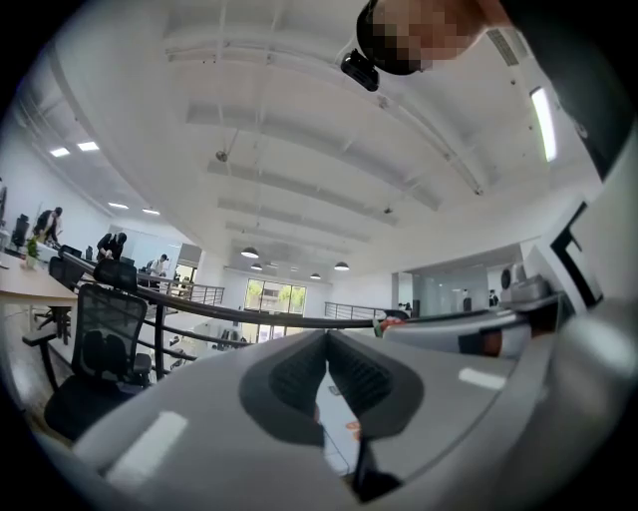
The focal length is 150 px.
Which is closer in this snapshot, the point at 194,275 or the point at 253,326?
the point at 194,275

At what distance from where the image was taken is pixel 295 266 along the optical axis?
6919mm

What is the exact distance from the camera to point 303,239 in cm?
600.1

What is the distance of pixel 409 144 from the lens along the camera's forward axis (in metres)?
1.966

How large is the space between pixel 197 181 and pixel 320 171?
2.931m

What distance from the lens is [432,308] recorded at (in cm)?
457.2

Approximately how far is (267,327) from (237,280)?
254.9 centimetres

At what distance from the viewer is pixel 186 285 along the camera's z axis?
3729 mm

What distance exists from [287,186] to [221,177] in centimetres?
173.7

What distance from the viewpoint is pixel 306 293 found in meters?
6.809

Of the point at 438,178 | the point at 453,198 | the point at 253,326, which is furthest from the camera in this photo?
the point at 253,326

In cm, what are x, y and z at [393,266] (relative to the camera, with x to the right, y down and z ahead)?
(233.0, 38.1, 467.0)

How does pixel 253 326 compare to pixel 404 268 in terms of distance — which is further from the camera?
pixel 253 326

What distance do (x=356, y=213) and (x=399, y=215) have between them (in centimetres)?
133.8

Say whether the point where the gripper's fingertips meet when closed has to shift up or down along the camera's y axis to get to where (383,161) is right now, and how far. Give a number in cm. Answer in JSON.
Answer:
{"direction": "up", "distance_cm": 183.4}

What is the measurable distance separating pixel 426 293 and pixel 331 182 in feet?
16.702

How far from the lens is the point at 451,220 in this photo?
327.0 centimetres

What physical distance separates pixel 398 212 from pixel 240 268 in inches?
252.75

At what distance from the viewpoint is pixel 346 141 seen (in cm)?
217.4

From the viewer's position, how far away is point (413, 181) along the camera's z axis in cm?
273.8

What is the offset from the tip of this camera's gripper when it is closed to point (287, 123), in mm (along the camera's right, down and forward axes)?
(-566, -2172, 1805)

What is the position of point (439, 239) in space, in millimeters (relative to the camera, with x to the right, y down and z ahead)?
(3205, -451, 3515)

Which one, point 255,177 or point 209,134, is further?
point 255,177

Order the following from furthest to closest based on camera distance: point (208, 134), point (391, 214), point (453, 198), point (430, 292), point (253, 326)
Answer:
point (253, 326) → point (430, 292) → point (391, 214) → point (453, 198) → point (208, 134)

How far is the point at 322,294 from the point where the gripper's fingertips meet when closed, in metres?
7.098

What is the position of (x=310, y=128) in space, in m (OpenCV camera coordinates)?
(-0.193, -2.050, 1.990)

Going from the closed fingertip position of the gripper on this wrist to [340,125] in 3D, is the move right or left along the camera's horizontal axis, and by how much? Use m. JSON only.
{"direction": "right", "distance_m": 0.271}
